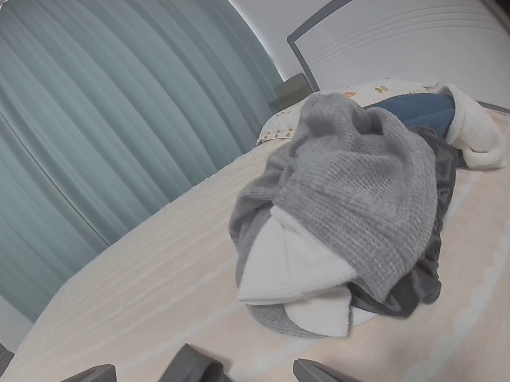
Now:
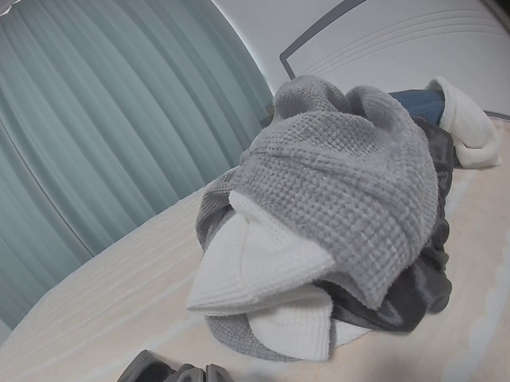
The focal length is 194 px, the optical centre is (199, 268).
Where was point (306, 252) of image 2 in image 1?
[338, 266]
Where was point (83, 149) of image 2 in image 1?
[92, 140]
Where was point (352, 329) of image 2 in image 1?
[364, 313]
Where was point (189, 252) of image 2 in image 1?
[217, 243]
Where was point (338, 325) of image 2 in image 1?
[354, 310]
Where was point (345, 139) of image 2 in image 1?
[369, 176]
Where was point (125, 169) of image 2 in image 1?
[136, 158]
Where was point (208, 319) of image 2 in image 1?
[250, 307]
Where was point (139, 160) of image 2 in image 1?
[149, 148]
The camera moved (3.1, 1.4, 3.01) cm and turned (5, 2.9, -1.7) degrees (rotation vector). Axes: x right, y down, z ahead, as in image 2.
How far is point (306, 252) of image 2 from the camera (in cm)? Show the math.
Match in image 1: (338, 266)
Lens distortion: too large to triangulate
Estimated depth: about 6.3 cm
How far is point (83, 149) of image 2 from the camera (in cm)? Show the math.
Match in image 1: (92, 140)
Lens distortion: too large to triangulate
Estimated depth: about 104.6 cm
